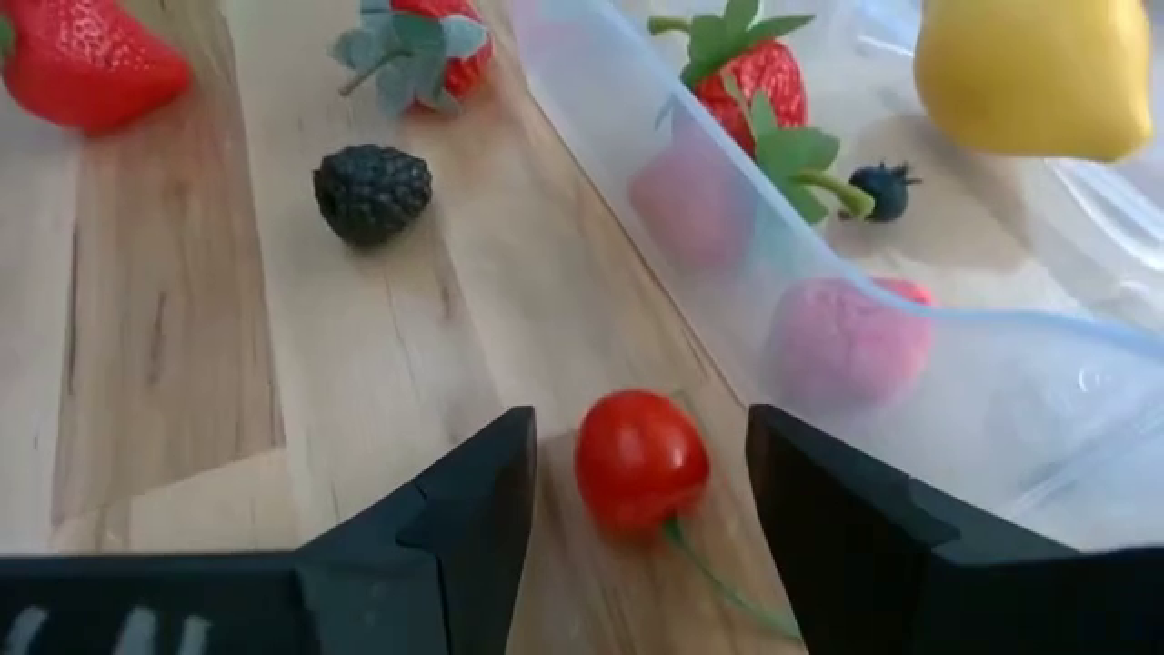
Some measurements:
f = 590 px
- the red cherry at 639,461 measured width: 0.9 inches
- the blackberry at 373,191 breadth: 1.1 inches
- more distant of the lemon at 1030,68 / the red cherry at 639,461: The lemon
